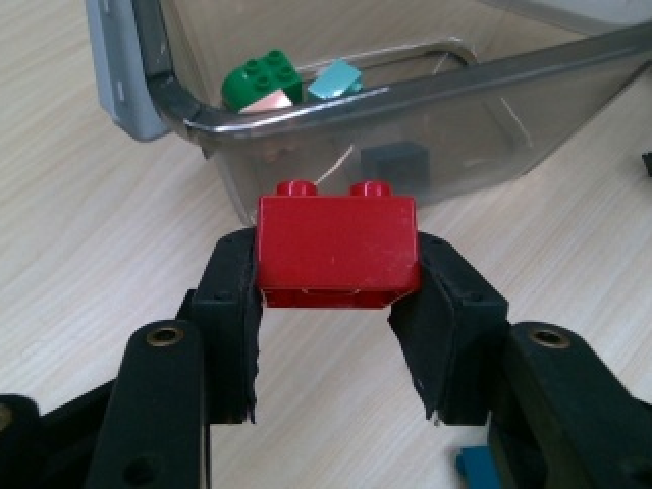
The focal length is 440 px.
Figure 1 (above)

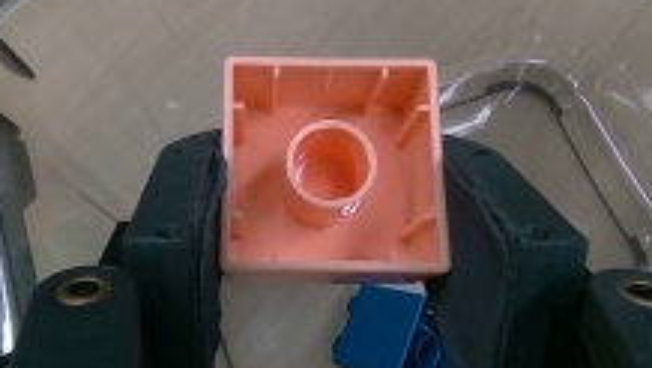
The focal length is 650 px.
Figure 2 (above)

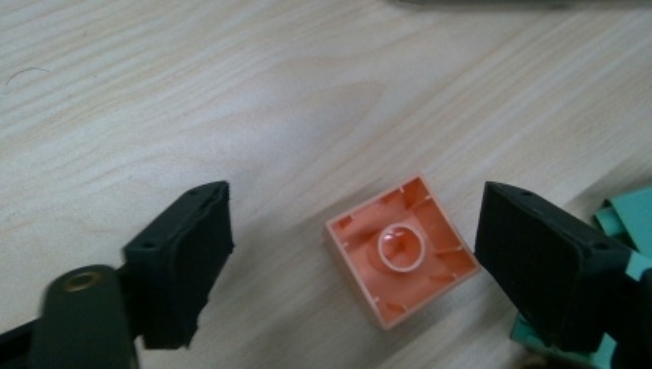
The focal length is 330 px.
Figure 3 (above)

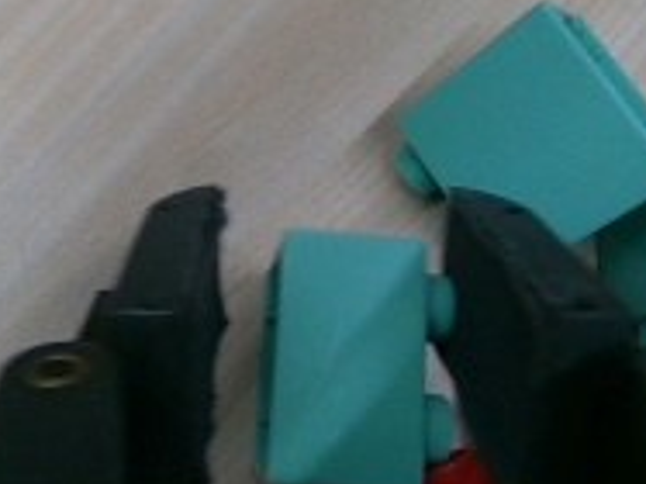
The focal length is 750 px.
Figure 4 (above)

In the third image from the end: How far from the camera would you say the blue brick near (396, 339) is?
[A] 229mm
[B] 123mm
A
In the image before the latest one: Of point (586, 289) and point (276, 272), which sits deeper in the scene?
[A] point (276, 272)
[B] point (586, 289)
A
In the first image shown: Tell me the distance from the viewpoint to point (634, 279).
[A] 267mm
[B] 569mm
A
